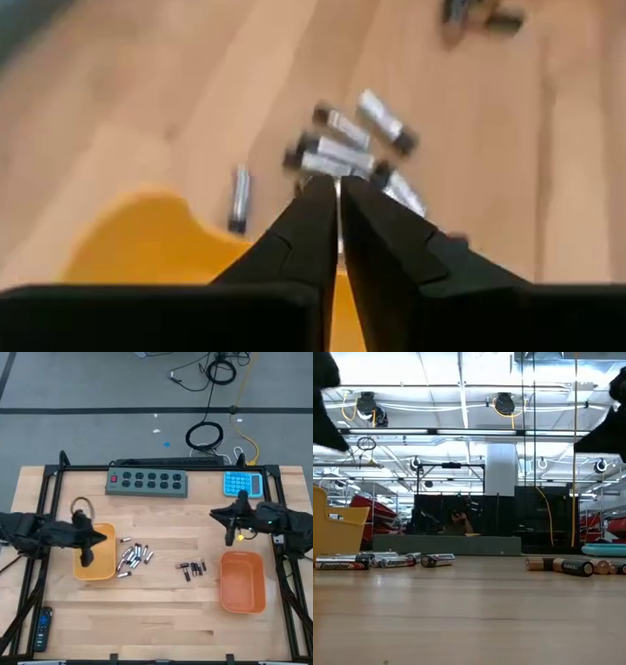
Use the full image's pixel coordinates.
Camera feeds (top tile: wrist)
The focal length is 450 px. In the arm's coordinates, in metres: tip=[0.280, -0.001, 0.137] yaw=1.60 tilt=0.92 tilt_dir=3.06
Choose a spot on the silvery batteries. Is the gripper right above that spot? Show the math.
Silvery batteries: at (351, 154)
Where the gripper would land: (278, 307)
Error right in the picture ≈ 0.044 m
Error up in the picture ≈ 0.089 m
Picture right, in the arm's axes = (cos(yaw), sin(yaw)) = (cos(1.60), sin(1.60)) = (-0.029, 1.000)
Picture up, in the arm's axes = (-sin(yaw), cos(yaw)) = (-1.000, -0.029)
Move = error right × picture right + error up × picture up = 0.044 × (-0.029, 1.000) + 0.089 × (-1.000, -0.029) = (-0.090, 0.041) m
Goal = tip + move = (0.280, -0.001) + (-0.090, 0.041) = (0.190, 0.040) m
Length of the move = √((-0.090)² + 0.041²) = 0.099 m
Lined up (within 0.02 m)? 0.099 ≥ 0.02, so no
